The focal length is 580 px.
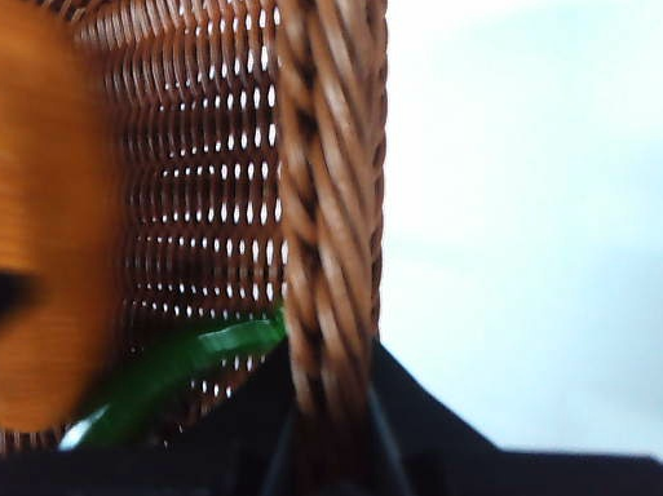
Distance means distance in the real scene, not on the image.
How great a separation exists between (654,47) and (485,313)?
15.5 cm

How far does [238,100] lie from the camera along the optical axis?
19.3 cm

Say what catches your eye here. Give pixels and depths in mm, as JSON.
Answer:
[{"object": "green cucumber", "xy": [177, 361], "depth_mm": 193}]

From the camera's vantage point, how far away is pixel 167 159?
0.209 m

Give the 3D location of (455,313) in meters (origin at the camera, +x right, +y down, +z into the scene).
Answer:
(0.065, 0.034, 0.307)

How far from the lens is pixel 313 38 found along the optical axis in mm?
90

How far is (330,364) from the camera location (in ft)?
0.313

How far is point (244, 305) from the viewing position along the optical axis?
7.66 inches

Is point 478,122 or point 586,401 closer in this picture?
point 586,401

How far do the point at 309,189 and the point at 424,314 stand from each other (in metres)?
0.235

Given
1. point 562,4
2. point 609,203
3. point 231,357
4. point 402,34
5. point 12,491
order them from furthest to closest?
point 402,34, point 562,4, point 609,203, point 231,357, point 12,491

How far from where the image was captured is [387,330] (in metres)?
0.328

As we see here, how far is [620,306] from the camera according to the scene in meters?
0.265

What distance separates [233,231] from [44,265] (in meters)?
0.063

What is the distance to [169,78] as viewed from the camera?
0.675ft

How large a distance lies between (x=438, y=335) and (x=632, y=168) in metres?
0.125

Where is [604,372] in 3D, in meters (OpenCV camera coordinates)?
(0.121, 0.055, 0.262)

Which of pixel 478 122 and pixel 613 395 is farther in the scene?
pixel 478 122
